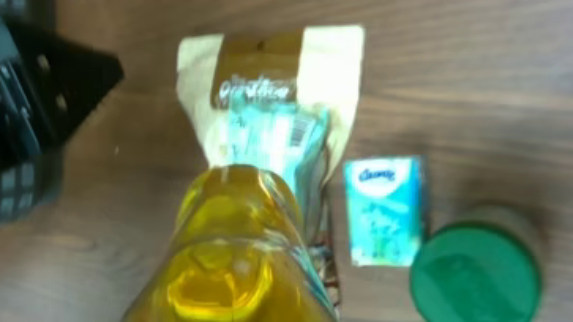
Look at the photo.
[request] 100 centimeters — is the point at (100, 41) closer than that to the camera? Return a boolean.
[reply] true
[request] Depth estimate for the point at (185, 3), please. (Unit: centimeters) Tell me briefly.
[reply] It's 45 centimeters away.
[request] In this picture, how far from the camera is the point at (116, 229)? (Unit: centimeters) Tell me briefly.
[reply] I'd estimate 52 centimeters.
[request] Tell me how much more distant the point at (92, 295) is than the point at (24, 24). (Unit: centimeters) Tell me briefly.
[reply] That's about 30 centimeters.
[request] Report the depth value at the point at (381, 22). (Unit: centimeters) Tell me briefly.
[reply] 37 centimeters or so.
